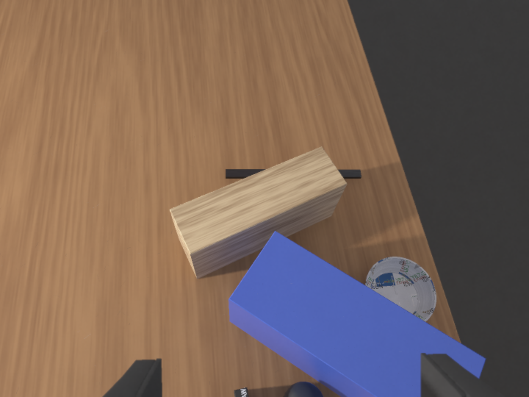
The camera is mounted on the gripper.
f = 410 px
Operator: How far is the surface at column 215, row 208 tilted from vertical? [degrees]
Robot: About 90 deg.
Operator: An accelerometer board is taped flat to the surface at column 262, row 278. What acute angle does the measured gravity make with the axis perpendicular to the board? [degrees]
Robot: About 0 deg.
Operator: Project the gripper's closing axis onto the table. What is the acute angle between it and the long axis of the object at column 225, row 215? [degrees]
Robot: About 26 deg.
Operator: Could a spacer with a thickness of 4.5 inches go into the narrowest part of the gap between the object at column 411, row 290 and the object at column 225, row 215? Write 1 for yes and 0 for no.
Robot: 0
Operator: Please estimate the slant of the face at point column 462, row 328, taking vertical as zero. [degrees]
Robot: About 90 deg.
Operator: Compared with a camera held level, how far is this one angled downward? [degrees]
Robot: About 62 deg.
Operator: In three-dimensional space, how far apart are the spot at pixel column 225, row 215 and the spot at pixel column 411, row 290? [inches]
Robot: About 9.6 inches.
